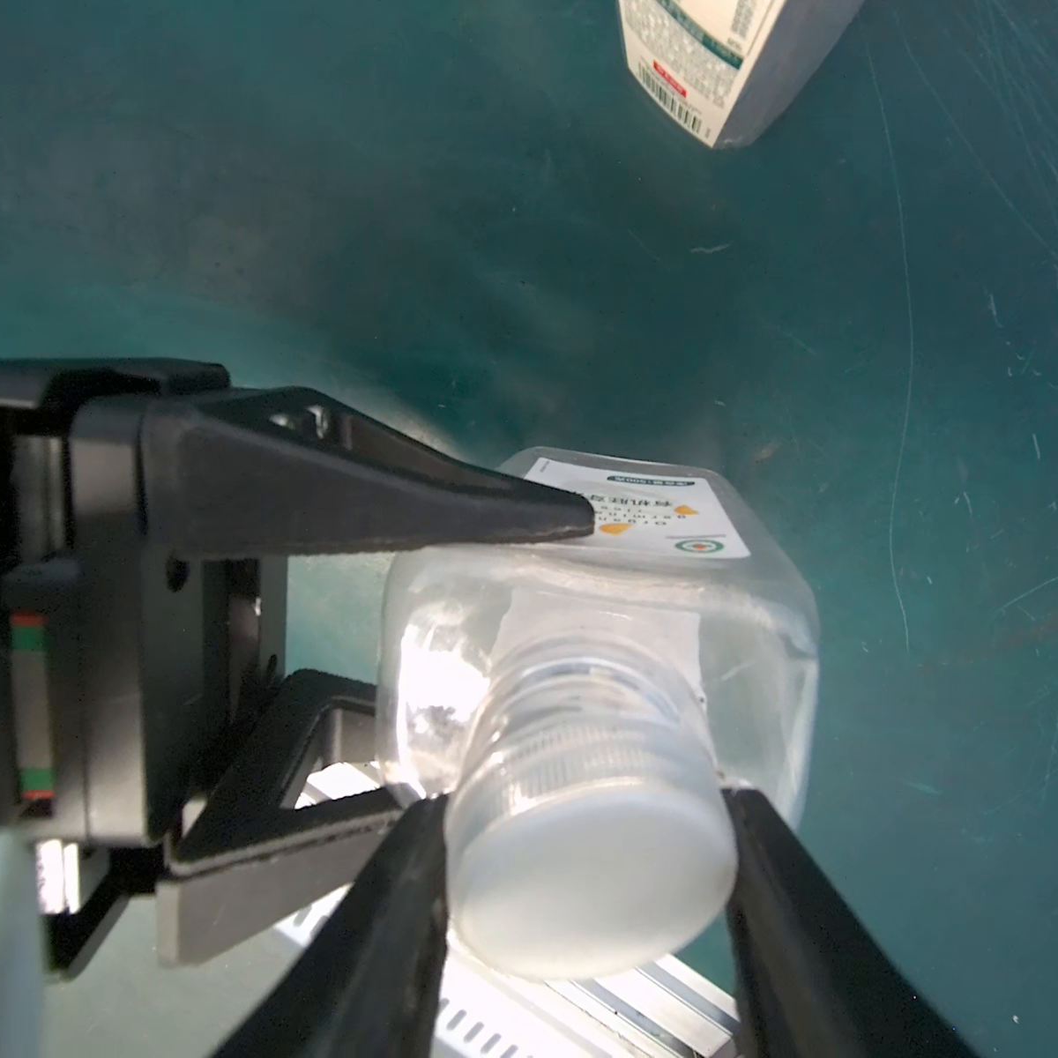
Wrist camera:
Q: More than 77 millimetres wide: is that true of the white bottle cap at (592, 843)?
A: nope
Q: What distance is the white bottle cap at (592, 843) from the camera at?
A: 77 millimetres
